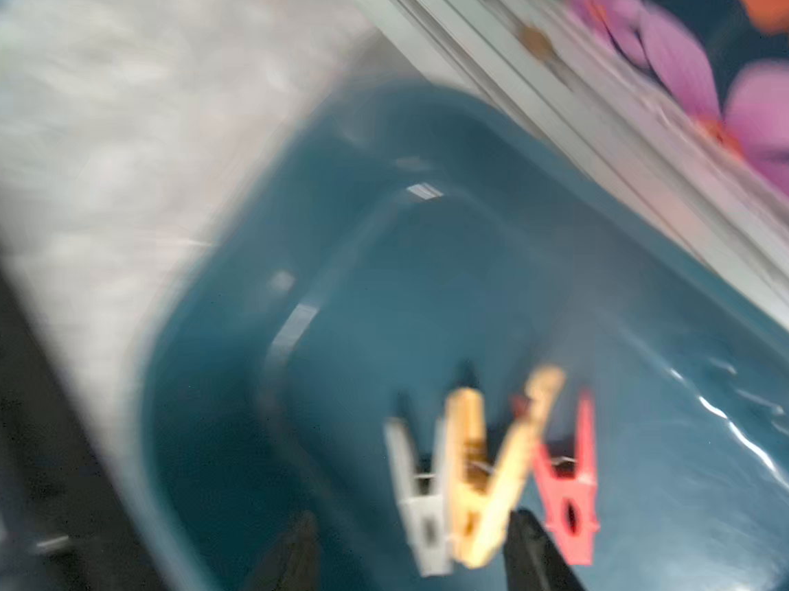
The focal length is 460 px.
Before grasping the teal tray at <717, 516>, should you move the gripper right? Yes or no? yes
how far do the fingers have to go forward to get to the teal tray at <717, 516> 4.8 centimeters
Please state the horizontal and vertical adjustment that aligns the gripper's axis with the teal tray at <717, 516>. 11.0 centimeters right / 5.5 centimeters down
